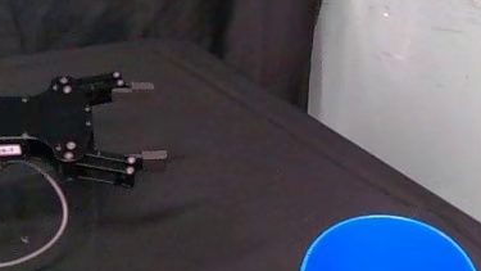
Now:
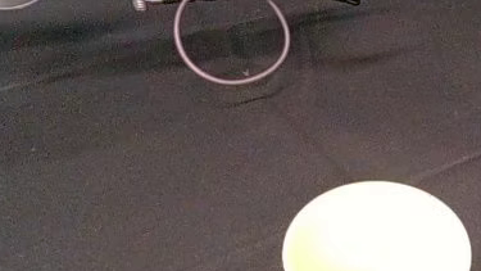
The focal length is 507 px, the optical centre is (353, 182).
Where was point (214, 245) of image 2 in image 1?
out of view
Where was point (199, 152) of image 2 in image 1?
out of view
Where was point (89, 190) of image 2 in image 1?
out of view
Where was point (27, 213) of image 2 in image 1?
out of view
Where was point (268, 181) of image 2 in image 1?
out of view
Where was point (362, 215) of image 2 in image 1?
out of view
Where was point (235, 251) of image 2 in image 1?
out of view
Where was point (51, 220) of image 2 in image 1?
out of view
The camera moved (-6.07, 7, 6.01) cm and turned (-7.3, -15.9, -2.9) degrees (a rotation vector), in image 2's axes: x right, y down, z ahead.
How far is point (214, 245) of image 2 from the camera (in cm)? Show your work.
Same point in image 1: out of view, so can't triangulate
Depth ≈ 28.1 cm
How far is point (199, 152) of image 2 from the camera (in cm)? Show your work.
Same point in image 1: out of view, so can't triangulate
Depth ≈ 34.5 cm
